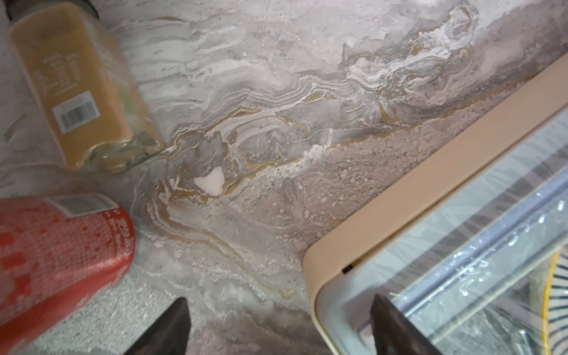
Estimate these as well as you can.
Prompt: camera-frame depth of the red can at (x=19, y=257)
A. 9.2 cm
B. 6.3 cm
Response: A.

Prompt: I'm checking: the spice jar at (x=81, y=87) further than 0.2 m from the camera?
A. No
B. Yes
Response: A.

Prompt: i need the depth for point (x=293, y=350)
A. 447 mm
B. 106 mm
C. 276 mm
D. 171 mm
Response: D.

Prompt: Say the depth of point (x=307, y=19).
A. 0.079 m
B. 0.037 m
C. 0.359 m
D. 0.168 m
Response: D.

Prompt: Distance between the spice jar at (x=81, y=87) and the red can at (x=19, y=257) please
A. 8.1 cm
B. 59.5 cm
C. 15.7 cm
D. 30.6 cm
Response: A.

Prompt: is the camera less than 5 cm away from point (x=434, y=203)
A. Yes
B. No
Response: B.

